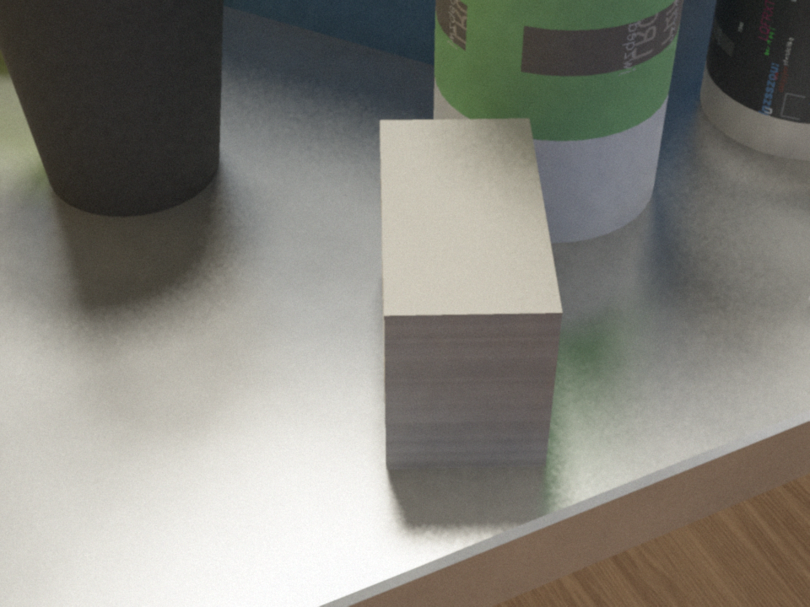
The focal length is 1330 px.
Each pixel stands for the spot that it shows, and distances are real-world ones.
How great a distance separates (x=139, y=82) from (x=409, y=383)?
0.14m

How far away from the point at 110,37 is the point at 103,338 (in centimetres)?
8.9

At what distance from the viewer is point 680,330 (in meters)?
0.40

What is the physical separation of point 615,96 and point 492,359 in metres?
0.11

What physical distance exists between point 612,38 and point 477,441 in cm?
12.4

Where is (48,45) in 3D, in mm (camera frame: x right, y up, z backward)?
(-105, 76, -389)

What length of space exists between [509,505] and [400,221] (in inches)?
3.15

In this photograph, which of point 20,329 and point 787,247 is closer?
point 20,329

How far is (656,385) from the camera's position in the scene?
382 millimetres

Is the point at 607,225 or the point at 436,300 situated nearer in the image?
the point at 436,300

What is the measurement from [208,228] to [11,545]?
0.14 metres

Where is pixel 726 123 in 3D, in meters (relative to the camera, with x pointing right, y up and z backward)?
(0.115, 0.064, -0.474)

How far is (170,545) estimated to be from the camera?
1.112 feet

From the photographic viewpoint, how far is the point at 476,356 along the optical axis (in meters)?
0.33

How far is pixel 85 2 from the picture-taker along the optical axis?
1.235 ft

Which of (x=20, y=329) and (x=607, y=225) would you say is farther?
(x=607, y=225)

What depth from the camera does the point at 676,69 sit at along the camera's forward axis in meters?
0.51

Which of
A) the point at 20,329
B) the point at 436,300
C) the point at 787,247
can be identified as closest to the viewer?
the point at 436,300

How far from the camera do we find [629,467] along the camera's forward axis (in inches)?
14.12

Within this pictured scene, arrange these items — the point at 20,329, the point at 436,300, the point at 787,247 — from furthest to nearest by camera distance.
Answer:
the point at 787,247, the point at 20,329, the point at 436,300

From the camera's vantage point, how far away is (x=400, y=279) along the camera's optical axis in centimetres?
33.0

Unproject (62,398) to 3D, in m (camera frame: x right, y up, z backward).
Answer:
(-0.098, -0.027, -0.378)

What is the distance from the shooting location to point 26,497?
13.79 inches
